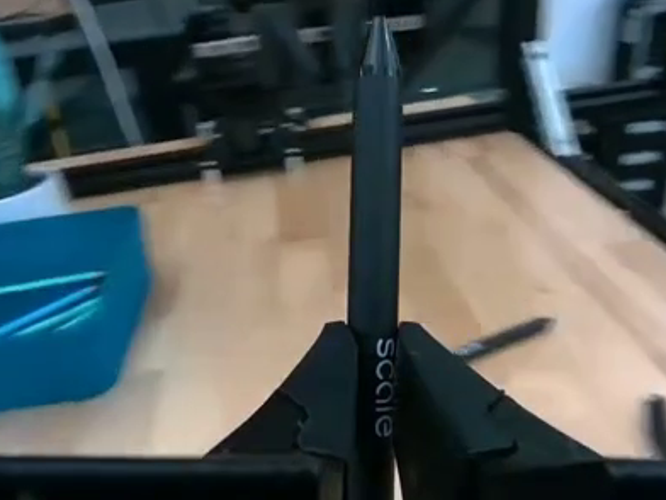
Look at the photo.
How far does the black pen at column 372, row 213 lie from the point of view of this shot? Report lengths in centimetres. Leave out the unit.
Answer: 10.0
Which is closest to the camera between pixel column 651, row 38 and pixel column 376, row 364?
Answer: pixel column 376, row 364
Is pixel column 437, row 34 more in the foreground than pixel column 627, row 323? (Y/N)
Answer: N
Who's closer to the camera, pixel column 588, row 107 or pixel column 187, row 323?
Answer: pixel column 187, row 323
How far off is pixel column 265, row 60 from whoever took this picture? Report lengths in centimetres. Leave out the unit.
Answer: 40.7
